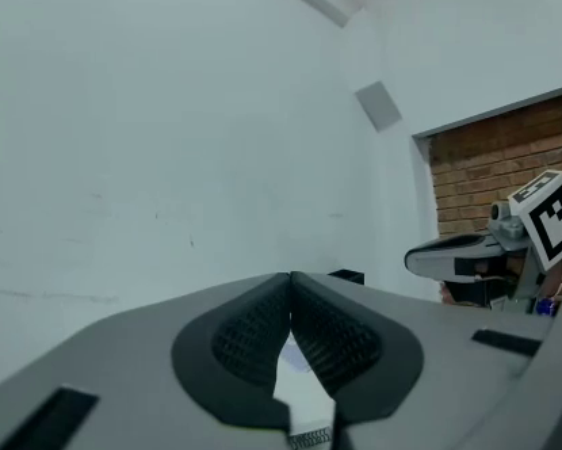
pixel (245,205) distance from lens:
534 millimeters
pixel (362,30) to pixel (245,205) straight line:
1155 millimeters
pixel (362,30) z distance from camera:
748 millimeters
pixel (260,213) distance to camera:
561 millimeters
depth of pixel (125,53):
322 millimeters
